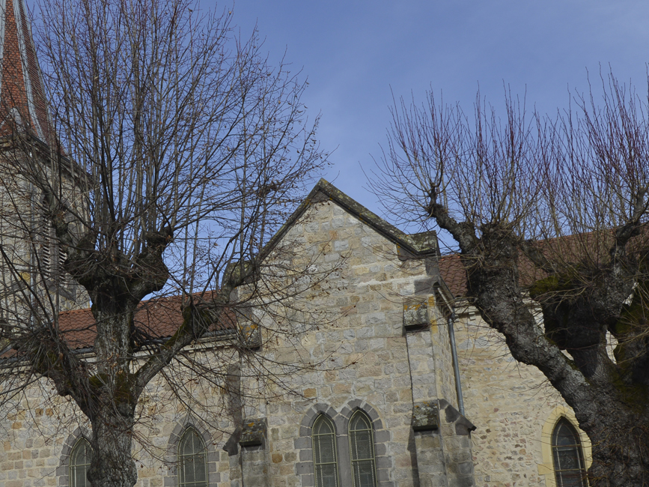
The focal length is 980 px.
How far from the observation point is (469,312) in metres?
18.2

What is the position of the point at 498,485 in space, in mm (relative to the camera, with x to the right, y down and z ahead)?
(2976, 4191, 17441)

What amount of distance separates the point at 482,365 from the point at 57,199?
9835mm

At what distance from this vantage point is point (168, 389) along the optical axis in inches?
684

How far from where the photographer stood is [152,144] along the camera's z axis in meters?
11.0

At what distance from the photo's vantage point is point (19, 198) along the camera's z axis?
11004 millimetres

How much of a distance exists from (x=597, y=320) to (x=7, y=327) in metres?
6.85

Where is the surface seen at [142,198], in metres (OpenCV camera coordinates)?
(-2.06, -0.51, 10.91)

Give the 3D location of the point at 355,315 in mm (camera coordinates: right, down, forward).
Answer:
(499, 1190, 16289)

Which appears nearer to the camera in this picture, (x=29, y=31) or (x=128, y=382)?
(x=128, y=382)

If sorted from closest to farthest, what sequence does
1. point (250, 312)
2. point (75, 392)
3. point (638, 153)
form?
point (75, 392) → point (638, 153) → point (250, 312)

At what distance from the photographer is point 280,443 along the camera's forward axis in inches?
629

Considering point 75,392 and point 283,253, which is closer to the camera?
point 75,392

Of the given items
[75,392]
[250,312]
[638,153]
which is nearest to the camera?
[75,392]

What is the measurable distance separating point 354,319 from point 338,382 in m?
1.06

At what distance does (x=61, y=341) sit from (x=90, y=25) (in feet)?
12.4

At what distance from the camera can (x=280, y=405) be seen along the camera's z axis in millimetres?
16155

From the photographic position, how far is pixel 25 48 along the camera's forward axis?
11898 mm

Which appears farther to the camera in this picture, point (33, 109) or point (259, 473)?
point (259, 473)

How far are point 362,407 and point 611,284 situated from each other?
5250mm

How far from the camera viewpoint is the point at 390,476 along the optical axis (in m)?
15.2

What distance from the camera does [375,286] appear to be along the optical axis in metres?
16.4

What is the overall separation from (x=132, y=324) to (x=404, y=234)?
264 inches
